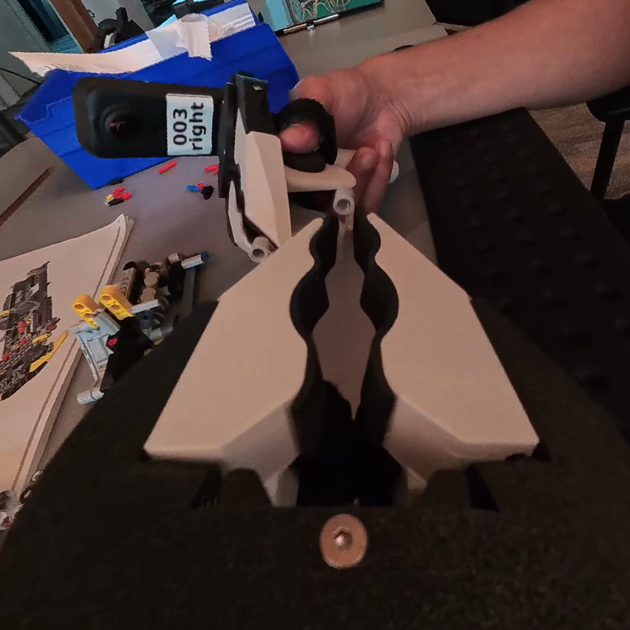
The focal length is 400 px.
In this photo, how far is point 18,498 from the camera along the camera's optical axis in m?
0.25

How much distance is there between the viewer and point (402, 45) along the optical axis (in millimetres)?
503

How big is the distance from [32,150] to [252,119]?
0.68 m

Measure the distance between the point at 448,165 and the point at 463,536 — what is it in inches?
10.98

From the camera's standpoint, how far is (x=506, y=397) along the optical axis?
72mm

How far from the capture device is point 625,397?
15.2 centimetres

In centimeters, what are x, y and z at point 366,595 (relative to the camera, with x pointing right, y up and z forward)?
(0.6, -3.1, 4.9)

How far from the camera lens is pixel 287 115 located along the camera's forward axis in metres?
0.20

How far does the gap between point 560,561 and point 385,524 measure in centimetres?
2.1

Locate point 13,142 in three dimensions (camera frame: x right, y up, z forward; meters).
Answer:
(-0.532, 0.316, 0.725)

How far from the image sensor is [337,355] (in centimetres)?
23.6

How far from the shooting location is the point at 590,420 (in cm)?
6.7

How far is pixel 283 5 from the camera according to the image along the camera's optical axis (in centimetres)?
87.8

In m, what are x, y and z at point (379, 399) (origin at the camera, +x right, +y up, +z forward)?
(0.013, -0.015, 0.078)

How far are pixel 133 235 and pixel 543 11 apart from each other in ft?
1.32

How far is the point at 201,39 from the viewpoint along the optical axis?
1.189 ft

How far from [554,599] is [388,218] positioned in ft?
0.89
